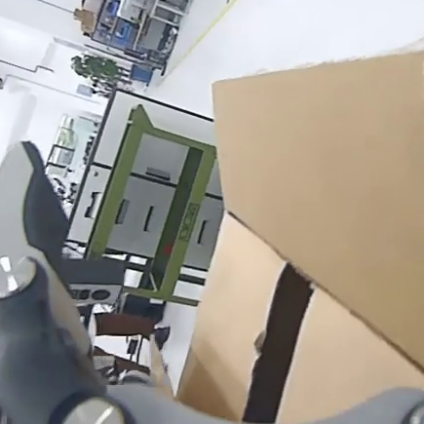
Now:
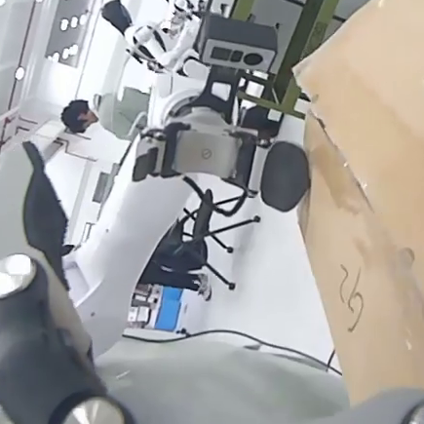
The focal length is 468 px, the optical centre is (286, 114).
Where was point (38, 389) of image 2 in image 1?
on the gripper
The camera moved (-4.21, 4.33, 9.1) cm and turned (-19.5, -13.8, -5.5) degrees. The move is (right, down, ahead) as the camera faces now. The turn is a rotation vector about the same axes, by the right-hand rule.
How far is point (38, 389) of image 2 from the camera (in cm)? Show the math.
Match in image 1: it moves with the camera, so can't triangulate
Estimated depth ≈ 6.2 cm
